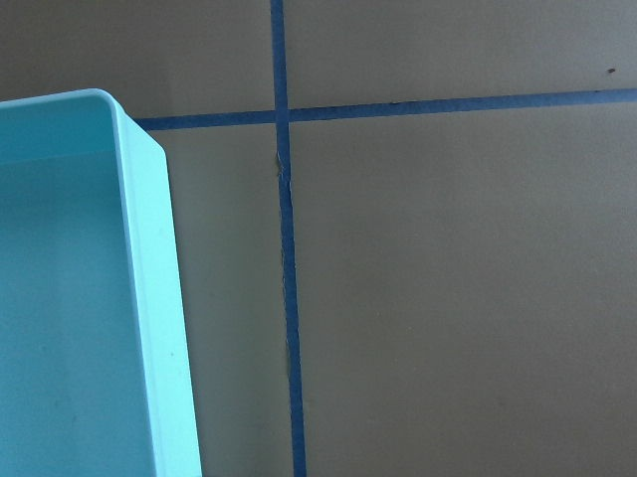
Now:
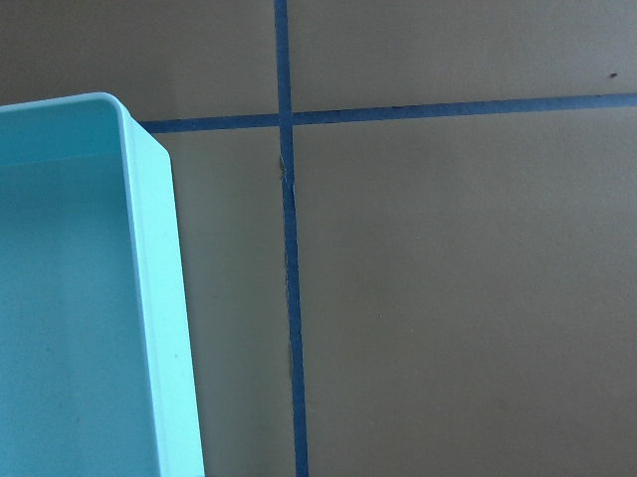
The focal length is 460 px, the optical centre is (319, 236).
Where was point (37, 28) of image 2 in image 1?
[30, 24]
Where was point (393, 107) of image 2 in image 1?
[390, 104]
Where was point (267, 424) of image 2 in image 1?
[264, 423]
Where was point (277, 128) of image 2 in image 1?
[273, 125]
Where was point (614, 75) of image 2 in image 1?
[612, 70]
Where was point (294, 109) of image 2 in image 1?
[290, 106]
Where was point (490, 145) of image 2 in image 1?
[488, 142]
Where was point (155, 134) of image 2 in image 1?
[150, 131]
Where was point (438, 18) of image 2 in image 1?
[435, 13]
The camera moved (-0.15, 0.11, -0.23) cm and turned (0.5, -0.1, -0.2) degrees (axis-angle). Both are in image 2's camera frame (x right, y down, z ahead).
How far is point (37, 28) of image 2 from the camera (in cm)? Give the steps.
Same point in image 1: (30, 24)
Lens distortion: small
Without the rotation = (30, 24) rotated by (-0.5, 0.1, 0.2) degrees = (33, 28)
Disparity in x = 33 - 37 = -4 px, too small to triangulate
Depth by eye: about 37.5 cm
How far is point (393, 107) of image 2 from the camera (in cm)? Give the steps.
Same point in image 1: (390, 104)
Lens distortion: small
Without the rotation = (390, 104) rotated by (-0.5, 0.1, 0.2) degrees = (391, 109)
Disparity in x = 391 - 393 = -2 px, too small to triangulate
Depth by eye: about 36.5 cm
